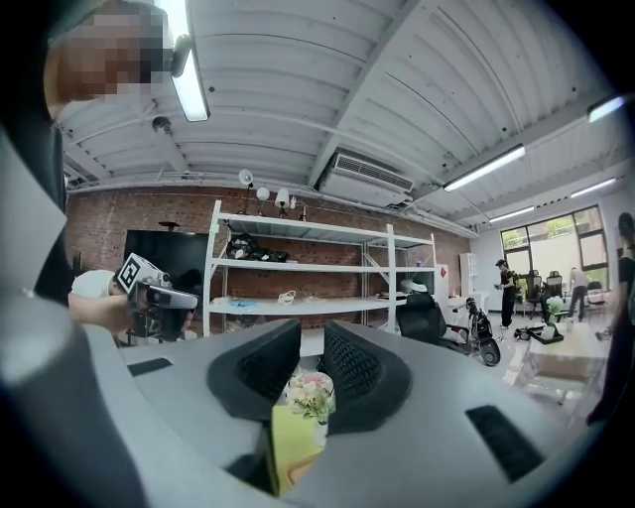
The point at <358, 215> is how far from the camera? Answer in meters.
Roughly 2.545 m.
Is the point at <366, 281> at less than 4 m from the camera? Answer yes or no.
Yes.
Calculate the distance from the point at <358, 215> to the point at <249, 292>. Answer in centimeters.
Roughly 212.1 cm.
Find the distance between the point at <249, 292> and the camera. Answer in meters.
Roughly 1.869 m.
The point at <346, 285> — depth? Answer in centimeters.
Roughly 226.1 cm.
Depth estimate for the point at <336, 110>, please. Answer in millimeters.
Roughly 1188 mm.
